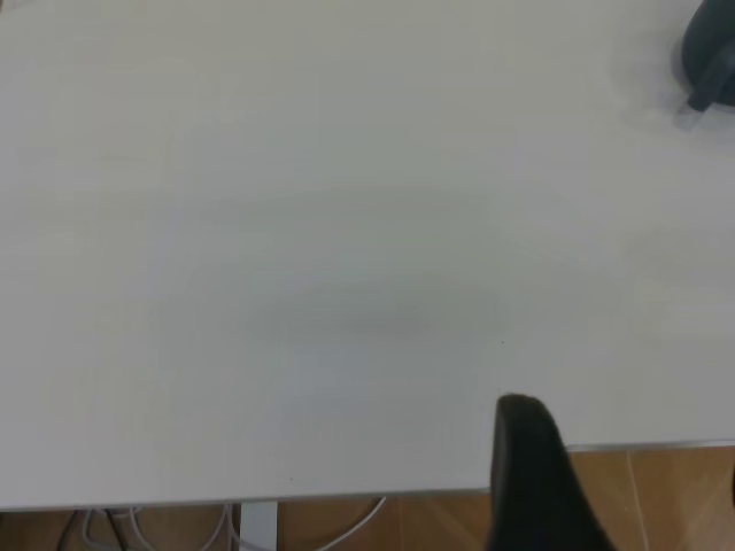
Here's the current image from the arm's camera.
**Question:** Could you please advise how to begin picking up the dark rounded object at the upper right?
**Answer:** Bring it fully into view first

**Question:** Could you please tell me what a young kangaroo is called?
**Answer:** A young kangaroo is called a joey.

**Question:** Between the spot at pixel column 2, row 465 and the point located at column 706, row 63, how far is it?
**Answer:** 55.9 cm.

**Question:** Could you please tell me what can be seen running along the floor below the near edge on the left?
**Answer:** Some cables

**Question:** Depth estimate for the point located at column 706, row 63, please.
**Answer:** 52.3 cm.

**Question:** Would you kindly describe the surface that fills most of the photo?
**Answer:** It is a smooth, white, mostly empty tabletop.

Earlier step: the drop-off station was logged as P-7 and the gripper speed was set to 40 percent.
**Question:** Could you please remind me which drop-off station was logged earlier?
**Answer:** Station P-7

